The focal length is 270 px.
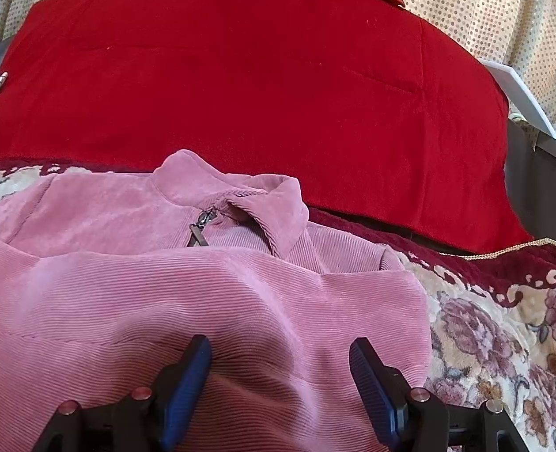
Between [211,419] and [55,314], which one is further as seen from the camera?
[55,314]

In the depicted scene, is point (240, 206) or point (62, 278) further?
point (240, 206)

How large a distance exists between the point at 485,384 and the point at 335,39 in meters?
0.562

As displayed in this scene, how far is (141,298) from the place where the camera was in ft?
0.410

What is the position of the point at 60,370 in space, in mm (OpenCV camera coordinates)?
(-107, 65, 85)

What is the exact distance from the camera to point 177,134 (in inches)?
15.09

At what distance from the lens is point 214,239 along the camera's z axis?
19.7cm

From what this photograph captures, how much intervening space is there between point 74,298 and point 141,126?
1.131ft

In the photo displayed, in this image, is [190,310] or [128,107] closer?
[190,310]

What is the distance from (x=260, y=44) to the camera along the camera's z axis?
407 millimetres

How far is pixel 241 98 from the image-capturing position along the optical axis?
1.313 feet

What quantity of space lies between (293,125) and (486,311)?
1.313 ft

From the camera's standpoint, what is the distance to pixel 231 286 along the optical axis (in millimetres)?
137

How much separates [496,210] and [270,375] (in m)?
0.626

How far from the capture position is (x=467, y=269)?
1.299ft

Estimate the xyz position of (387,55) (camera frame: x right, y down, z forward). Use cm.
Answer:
(20.8, -34.1, 42.2)

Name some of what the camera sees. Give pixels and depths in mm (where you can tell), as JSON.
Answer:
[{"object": "quilt", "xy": [251, 89], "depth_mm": 403}, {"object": "blanket", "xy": [516, 346]}]

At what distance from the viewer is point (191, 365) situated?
84 millimetres
